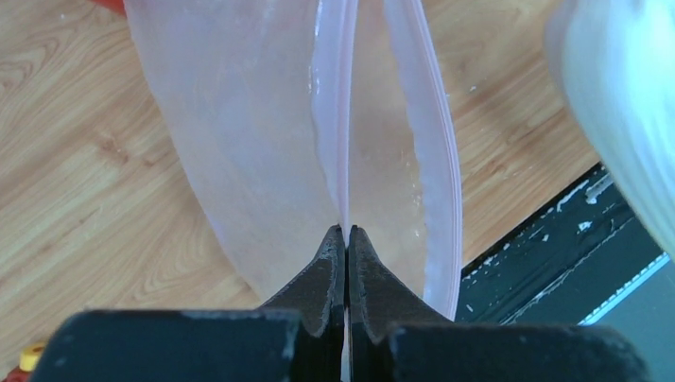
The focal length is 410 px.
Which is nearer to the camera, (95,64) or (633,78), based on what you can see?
(633,78)

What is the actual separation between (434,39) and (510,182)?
0.16 m

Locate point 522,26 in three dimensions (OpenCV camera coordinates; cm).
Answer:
(17.8, -15.8, 38.2)

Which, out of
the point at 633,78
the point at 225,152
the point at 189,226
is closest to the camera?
the point at 633,78

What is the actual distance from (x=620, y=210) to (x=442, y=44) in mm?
250

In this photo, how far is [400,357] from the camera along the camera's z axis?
3.3cm

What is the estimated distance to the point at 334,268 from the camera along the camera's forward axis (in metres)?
0.10

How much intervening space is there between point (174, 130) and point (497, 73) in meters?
0.30

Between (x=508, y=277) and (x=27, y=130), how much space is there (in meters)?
0.46

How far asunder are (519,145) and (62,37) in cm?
42.1

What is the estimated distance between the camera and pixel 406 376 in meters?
0.03

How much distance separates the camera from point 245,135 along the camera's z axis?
33.6 centimetres

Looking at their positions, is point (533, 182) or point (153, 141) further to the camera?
point (533, 182)

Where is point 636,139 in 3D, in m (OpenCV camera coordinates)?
(0.092, -0.016, 0.121)

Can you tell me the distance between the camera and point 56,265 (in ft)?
1.19

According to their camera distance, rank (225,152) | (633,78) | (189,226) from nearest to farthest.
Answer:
(633,78), (225,152), (189,226)

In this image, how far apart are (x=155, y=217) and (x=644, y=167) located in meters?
0.36

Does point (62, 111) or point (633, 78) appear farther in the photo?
point (62, 111)

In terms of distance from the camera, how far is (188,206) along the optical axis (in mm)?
370

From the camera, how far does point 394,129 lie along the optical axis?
364 mm

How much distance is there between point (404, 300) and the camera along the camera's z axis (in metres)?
0.08

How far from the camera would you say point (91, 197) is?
0.36m

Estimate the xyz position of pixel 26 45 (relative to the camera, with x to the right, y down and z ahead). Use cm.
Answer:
(-26.0, -12.2, 34.7)
